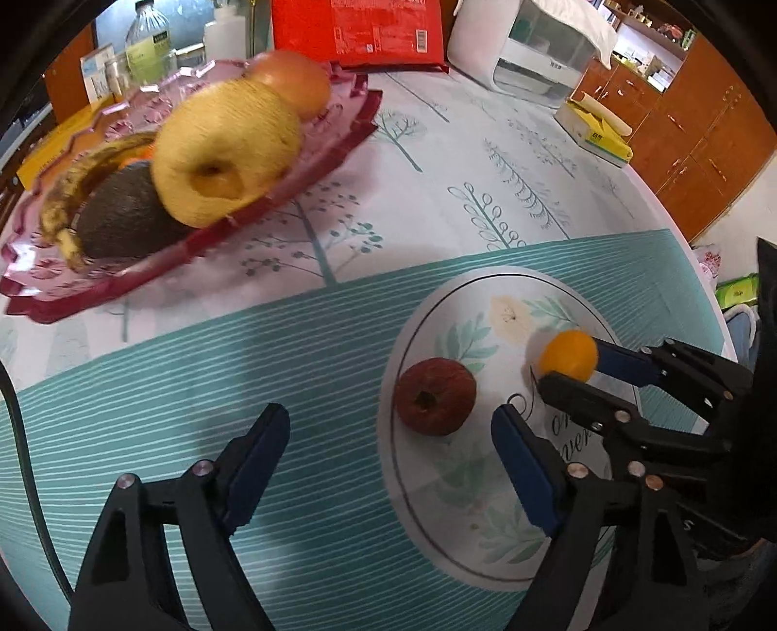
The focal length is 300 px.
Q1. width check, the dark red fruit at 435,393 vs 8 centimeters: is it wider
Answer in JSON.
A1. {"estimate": false}

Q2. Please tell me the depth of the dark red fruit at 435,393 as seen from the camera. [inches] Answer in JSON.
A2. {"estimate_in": 4.5}

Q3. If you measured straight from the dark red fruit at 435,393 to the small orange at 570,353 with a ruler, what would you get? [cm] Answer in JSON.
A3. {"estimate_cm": 7.6}

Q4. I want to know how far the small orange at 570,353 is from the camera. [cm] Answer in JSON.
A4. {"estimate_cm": 13.0}

